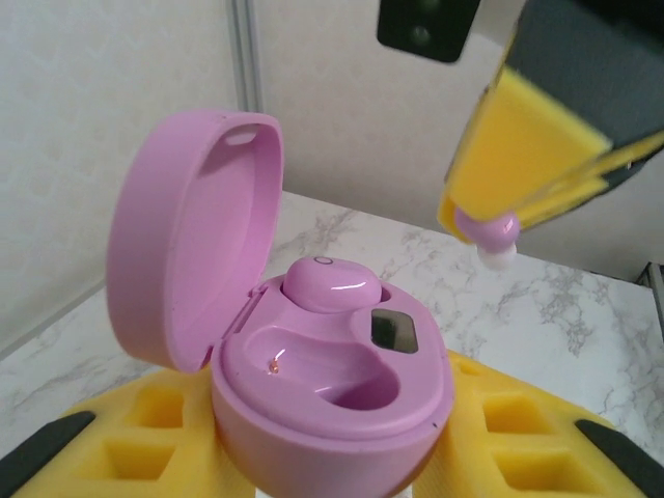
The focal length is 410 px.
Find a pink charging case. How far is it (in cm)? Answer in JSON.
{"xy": [333, 388], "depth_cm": 6.3}
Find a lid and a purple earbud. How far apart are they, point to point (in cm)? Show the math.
Lid: pixel (194, 222), depth ≈ 6.9 cm
Purple earbud: pixel (322, 284), depth ≈ 8.0 cm
Gap across the image ≈ 2.5 cm
Depth gap = 8.0 - 6.9 = 1.1 cm
Total distance = √(gap across the image² + depth gap²) = √(2.5² + 1.1²) = 2.7 cm
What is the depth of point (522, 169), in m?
0.112
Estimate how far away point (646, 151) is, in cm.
12.6
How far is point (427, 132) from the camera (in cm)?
67.6
